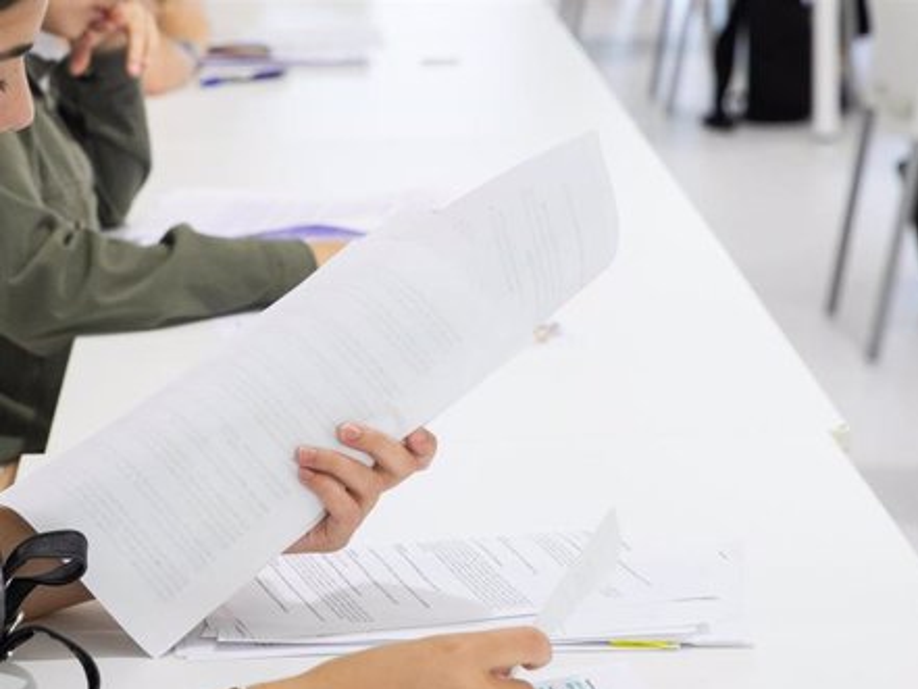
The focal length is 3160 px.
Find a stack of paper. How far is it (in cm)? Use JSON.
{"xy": [481, 594], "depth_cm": 173.3}
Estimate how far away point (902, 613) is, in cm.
172.5
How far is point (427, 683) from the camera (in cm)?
151.5
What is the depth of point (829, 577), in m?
1.770
